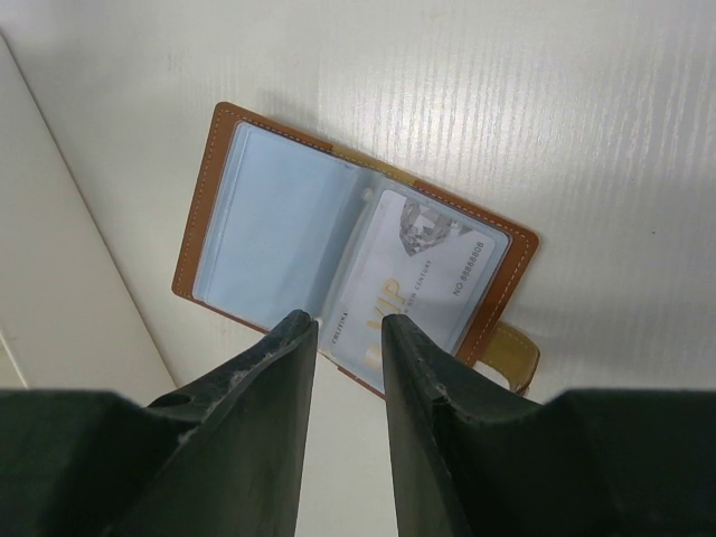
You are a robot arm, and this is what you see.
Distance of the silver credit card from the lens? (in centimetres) Around 19.6 cm.
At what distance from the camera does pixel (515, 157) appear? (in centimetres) Around 17.9 cm.
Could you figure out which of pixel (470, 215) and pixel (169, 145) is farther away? Pixel (169, 145).
